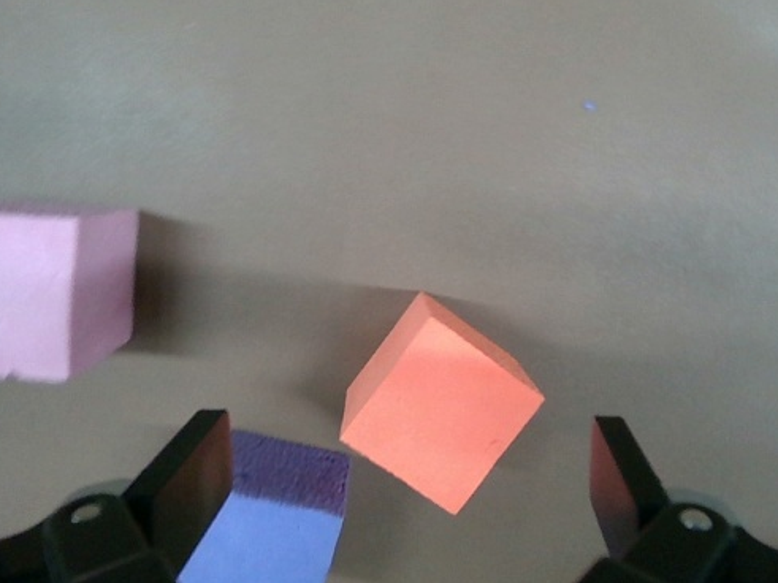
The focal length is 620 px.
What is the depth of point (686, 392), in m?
0.32
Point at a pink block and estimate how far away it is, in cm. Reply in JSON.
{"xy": [35, 279], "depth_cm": 23.0}
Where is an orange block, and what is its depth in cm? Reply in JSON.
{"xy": [439, 400], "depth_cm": 24.8}
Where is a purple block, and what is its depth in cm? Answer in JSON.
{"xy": [274, 533], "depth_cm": 24.6}
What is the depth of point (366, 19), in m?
0.29
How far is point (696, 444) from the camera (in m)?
0.33
